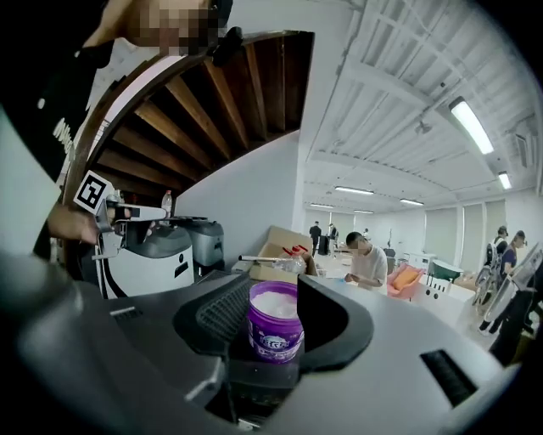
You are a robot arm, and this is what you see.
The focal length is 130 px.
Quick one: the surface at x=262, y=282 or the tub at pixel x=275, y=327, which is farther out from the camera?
The surface at x=262, y=282.

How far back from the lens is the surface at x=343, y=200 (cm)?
410.2cm.

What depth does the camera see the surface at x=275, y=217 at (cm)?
162.8cm.

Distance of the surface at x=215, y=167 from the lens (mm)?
1599mm.

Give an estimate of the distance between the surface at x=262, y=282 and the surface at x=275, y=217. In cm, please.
130.1cm.

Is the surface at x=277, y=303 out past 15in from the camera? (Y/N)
N.

